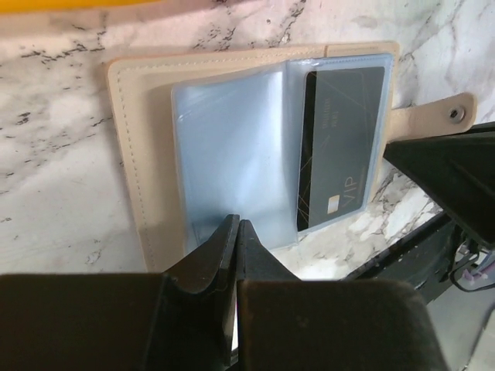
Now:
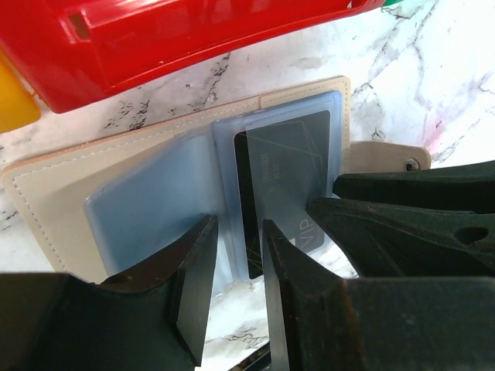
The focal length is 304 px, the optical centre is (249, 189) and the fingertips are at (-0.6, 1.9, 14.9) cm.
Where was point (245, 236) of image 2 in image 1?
[299, 182]
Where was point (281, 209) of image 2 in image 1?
[333, 160]
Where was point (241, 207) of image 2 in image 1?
[301, 150]
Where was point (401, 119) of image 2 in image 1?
[433, 95]
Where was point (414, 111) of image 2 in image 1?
[444, 89]
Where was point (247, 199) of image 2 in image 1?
[307, 142]
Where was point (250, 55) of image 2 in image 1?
[323, 2]
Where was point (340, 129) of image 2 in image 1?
[388, 91]
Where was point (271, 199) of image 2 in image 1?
[326, 147]
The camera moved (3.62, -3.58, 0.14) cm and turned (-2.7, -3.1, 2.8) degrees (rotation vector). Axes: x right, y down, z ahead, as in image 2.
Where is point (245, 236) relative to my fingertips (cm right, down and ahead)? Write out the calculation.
Match in image 1: (299, 182)
Lens distortion: small
With the camera's turn undone = (299, 182) rotated by (2.7, 3.1, -2.8) degrees = (315, 165)
Parallax in y = 165 - 236 = -71 px
Pixels from centre = 165 - 189 = -24 px
Depth = (focal length * move down - pixels from centre * move ahead) / parallax = (304 * (-3.58) - (-24) * 0.14) / (-71) = (-1088.32 - (-3.36)) / (-71) = -1084.96 / (-71) = 15.3 cm
Right of the camera = (x - centre x) * depth / focal length = (245 - 249) * 15.3 / 304 = -0.2 cm
Down from the camera = (y - centre y) * depth / focal length = (236 - 189) * 15.3 / 304 = 2.4 cm
Offset = (right, down, depth) - fingertips = (-0.2, 2.4, 15.3) - (-0.6, 1.9, 14.9) = (0.4, 0.5, 0.4) cm
Would the fingertips close on that exact spot? yes
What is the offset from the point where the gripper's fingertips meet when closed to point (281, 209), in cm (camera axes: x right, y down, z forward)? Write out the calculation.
Match in image 1: (333, 160)
Lens distortion: small
With the camera's turn undone = (333, 160) rotated by (2.7, 3.1, -2.8) degrees = (350, 140)
Parallax in x = 350 - 281 = 69 px
Pixels from centre = 350 - 249 = 101 px
Depth = (focal length * move right - pixels from centre * move ahead) / parallax = (304 * 3.62 - 101 * 0.14) / 69 = (1100.48 - 14.14) / 69 = 1086.34 / 69 = 15.7 cm
Right of the camera = (x - centre x) * depth / focal length = (281 - 249) * 15.7 / 304 = 1.7 cm
Down from the camera = (y - centre y) * depth / focal length = (209 - 189) * 15.7 / 304 = 1.0 cm
Offset = (right, down, depth) - fingertips = (1.7, 1.0, 15.7) - (-0.6, 1.9, 14.9) = (2.3, -0.9, 0.8) cm
Would the fingertips close on that exact spot? maybe
